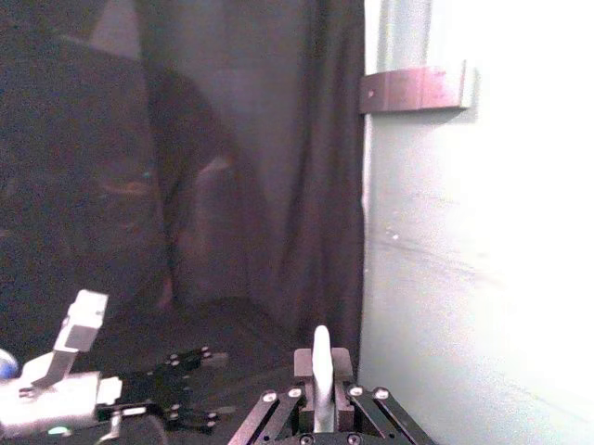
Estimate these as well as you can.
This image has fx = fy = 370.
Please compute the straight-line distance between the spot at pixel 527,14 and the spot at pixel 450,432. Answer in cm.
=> 86.9 cm
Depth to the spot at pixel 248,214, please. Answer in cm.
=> 91.3 cm
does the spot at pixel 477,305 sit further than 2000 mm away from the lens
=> nope
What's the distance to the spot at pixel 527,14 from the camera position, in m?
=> 0.612 m
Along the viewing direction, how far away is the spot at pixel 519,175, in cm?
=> 65.3 cm
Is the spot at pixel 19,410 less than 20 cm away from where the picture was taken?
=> nope
